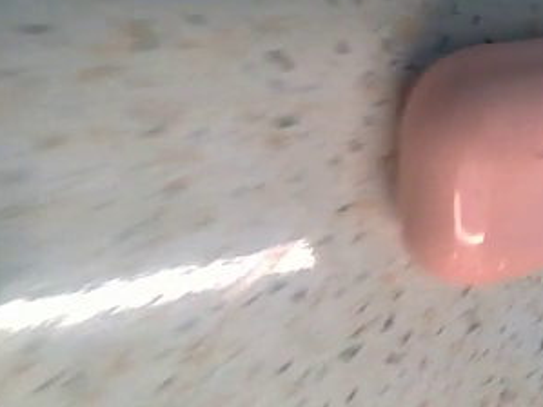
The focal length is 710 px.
the spot at pixel (84, 357) observed depth (millimeters): 123
the spot at pixel (17, 344) distance to camera (millimeters): 117
viewer distance to the spot at pixel (198, 166) (millimeters): 116
sensor-to-spot at pixel (276, 157) distance (millimeters): 121
the spot at pixel (198, 166)–the spot at pixel (276, 157) distance (millimeters): 14
the spot at pixel (182, 329) depth (millimeters): 128
the spot at pixel (155, 311) depth (millimeters): 124
the spot at pixel (182, 193) range from camera (millimeters): 117
